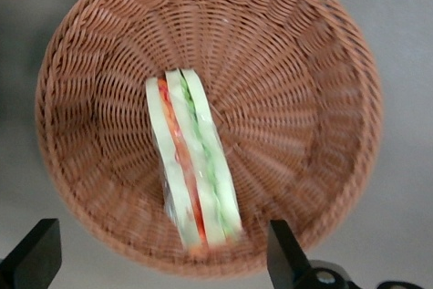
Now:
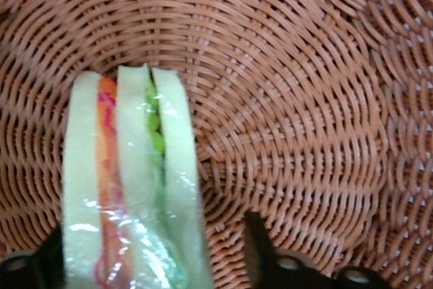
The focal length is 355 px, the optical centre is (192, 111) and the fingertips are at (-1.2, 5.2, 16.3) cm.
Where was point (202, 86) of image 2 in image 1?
[213, 73]
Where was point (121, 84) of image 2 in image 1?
[168, 80]
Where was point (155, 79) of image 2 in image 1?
[184, 75]
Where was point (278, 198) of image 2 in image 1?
[262, 124]
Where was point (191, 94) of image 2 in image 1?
[208, 78]
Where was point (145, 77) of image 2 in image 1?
[179, 75]
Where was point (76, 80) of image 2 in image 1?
[146, 83]
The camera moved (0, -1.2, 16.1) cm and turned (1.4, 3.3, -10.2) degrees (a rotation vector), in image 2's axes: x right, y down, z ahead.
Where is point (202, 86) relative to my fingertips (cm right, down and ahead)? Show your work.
Match in image 1: (213, 73)
Lens distortion: small
With the camera's turn undone = (213, 73) rotated by (-1.4, -3.3, 10.2) degrees = (198, 84)
Parallax in x = 198 - 202 = -4 px, too small to triangulate
Depth ≈ 17.3 cm
Right of the camera = (x - centre x) * depth / focal length = (202 - 192) * 17.3 / 355 = 0.5 cm
Down from the camera = (y - centre y) * depth / focal length = (86 - 111) * 17.3 / 355 = -1.2 cm
From the fingertips = (right, down, depth) - fingertips = (0.5, -1.2, 17.3) - (-1.2, 5.2, 16.3) = (1.7, -6.4, 1.0) cm
Between the fingers? no
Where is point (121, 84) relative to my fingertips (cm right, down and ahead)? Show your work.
Match in image 1: (168, 80)
Lens distortion: small, but the point shifts too little to triangulate reliably
Depth ≈ 14.5 cm
Right of the camera = (x - centre x) * depth / focal length = (121 - 192) * 14.5 / 355 = -2.9 cm
Down from the camera = (y - centre y) * depth / focal length = (84 - 111) * 14.5 / 355 = -1.1 cm
From the fingertips = (right, down, depth) - fingertips = (-2.9, -1.1, 14.5) - (-1.2, 5.2, 16.3) = (-1.7, -6.3, -1.8) cm
Between the fingers? no
